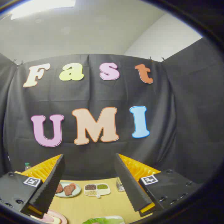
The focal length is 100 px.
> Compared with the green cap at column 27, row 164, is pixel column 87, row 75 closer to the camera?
no
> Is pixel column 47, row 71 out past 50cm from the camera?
yes
